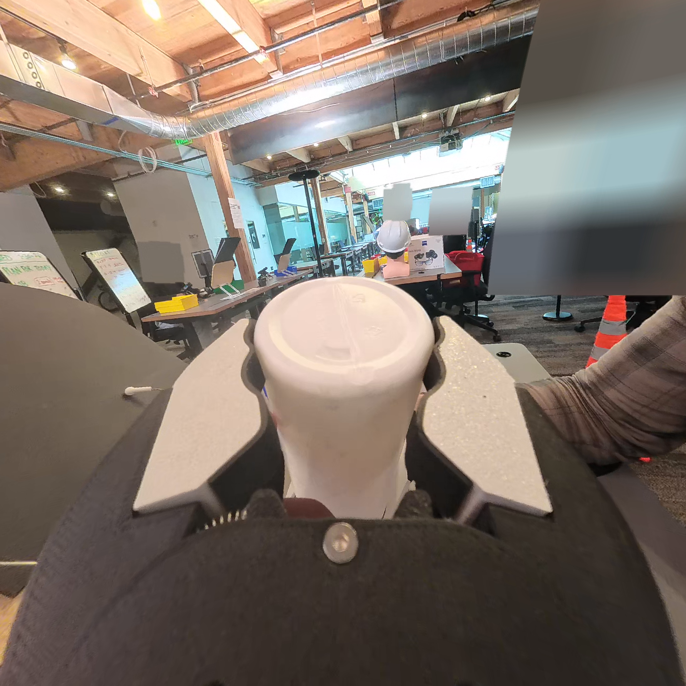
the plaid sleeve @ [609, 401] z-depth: 353 millimeters
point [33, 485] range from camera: 233 millimeters
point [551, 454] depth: 68 millimeters
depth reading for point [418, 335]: 107 millimeters
